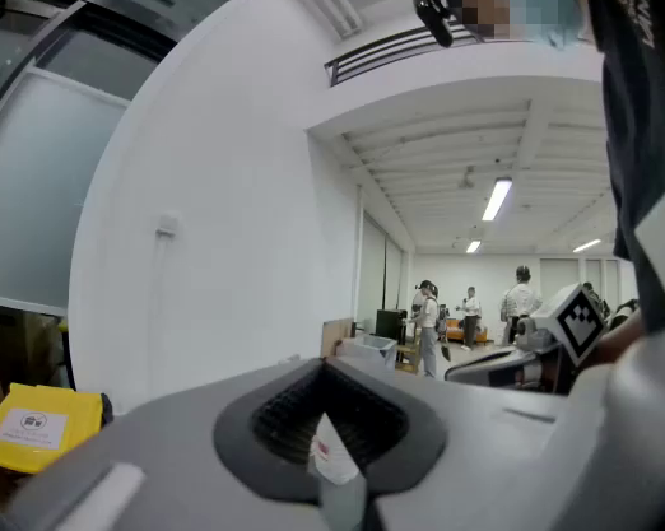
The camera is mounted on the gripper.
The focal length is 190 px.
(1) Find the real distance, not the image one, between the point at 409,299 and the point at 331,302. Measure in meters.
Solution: 4.21 meters
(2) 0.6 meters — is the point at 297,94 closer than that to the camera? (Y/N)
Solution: N
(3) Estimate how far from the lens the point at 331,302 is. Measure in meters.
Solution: 1.81 meters
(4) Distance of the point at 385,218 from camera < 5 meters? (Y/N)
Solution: Y
